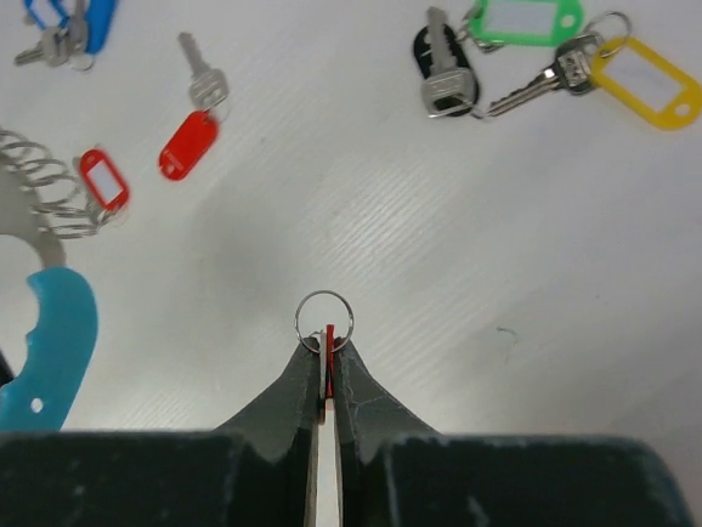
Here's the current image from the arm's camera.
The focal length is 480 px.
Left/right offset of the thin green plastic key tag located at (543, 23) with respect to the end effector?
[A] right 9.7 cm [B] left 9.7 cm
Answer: A
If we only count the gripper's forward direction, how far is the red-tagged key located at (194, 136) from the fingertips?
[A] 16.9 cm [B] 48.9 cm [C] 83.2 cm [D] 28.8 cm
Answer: A
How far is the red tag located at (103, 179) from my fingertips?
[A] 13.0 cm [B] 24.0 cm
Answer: B
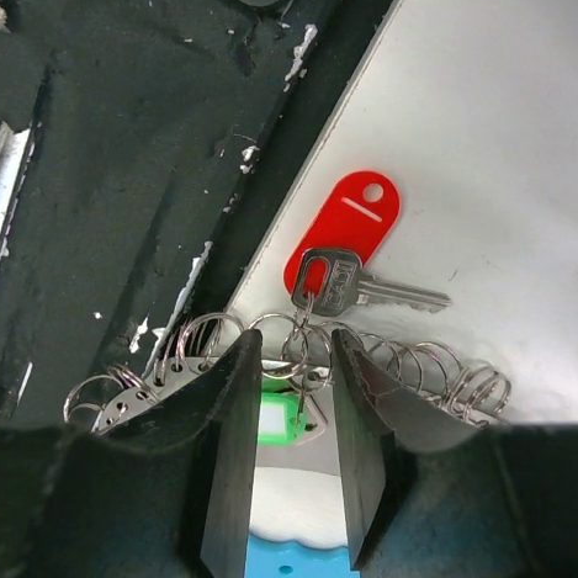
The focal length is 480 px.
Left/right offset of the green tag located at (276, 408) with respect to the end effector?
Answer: left 0.8 cm
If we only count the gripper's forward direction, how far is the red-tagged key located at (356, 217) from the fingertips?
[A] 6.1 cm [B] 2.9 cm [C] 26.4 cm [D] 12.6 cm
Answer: B
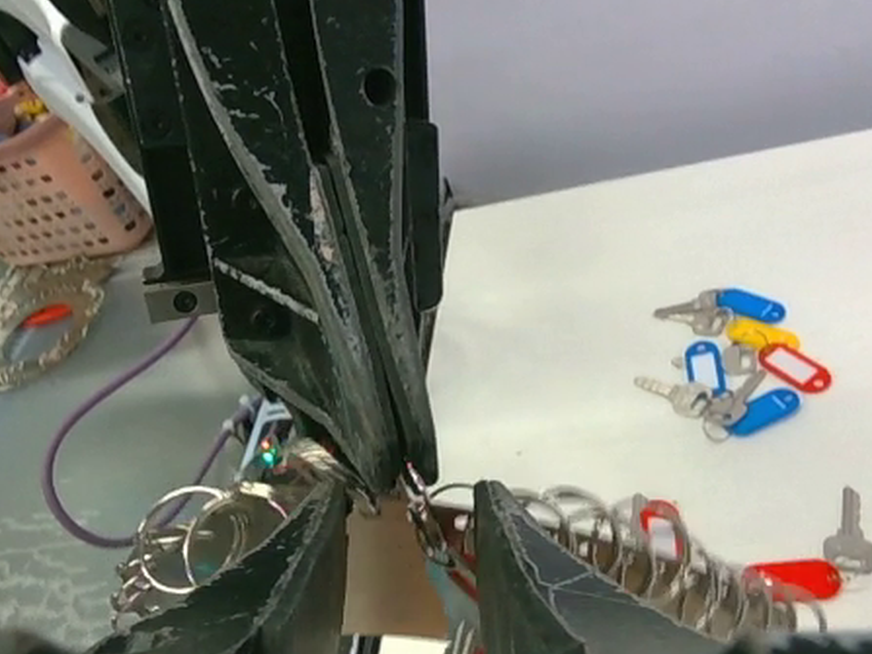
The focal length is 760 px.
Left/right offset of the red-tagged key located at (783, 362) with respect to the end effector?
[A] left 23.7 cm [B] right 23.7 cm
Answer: B
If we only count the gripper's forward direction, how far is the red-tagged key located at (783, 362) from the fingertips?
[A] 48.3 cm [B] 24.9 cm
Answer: B
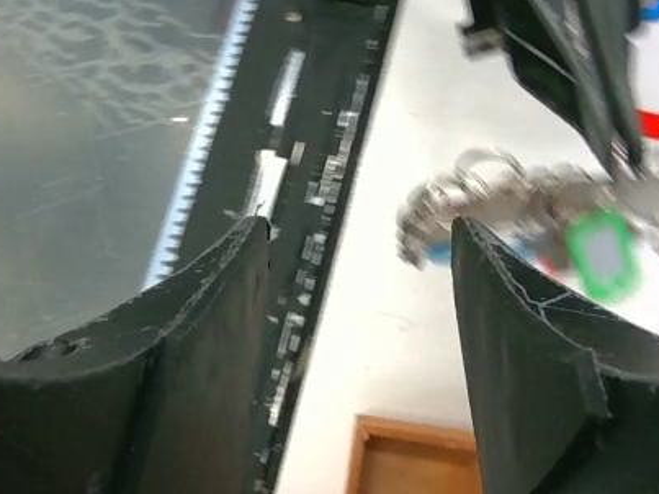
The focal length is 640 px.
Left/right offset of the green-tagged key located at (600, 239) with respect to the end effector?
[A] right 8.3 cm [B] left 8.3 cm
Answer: A
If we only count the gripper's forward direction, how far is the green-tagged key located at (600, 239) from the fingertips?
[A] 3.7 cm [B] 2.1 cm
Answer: A
